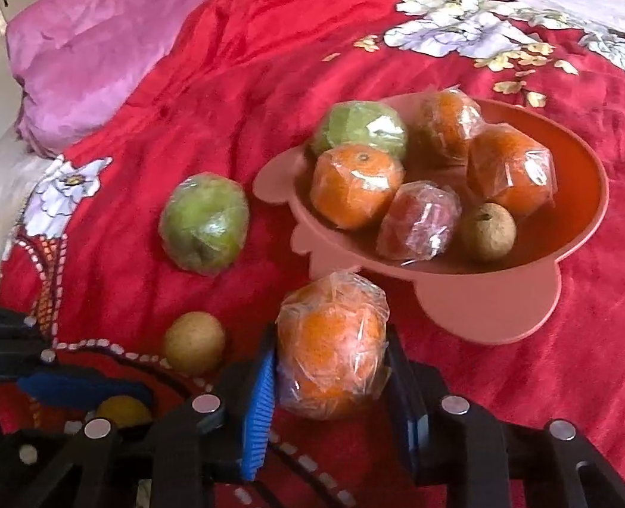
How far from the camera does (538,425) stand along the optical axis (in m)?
0.086

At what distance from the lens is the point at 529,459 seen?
0.203 ft

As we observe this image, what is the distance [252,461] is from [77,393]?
9.9cm

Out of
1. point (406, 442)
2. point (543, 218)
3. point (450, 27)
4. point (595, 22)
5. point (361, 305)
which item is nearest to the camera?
point (406, 442)

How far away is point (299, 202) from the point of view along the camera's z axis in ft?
0.550

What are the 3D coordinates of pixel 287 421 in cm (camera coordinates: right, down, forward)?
(-0.9, 5.8, 11.8)

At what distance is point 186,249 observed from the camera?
0.162 meters

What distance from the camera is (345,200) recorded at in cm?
15.1

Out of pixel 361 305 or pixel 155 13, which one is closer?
pixel 361 305

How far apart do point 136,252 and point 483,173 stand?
181 mm

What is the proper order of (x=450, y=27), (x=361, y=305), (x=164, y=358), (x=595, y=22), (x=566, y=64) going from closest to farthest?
1. (x=361, y=305)
2. (x=164, y=358)
3. (x=566, y=64)
4. (x=450, y=27)
5. (x=595, y=22)

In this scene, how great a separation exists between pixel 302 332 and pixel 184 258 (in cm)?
9.1

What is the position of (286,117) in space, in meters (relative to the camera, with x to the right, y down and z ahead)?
(-0.018, -0.090, 0.231)

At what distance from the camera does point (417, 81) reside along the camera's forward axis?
9.47 inches

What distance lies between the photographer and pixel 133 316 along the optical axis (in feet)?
0.556

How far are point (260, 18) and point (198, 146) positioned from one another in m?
0.213

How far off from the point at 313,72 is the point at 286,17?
0.153 m

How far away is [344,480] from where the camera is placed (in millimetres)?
99

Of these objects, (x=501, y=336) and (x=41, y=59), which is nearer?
(x=501, y=336)

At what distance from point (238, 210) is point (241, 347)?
0.211 ft

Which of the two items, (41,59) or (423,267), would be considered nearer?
(423,267)

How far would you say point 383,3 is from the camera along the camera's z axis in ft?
1.276

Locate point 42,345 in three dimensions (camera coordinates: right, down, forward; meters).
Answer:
(-0.122, 0.042, 0.128)
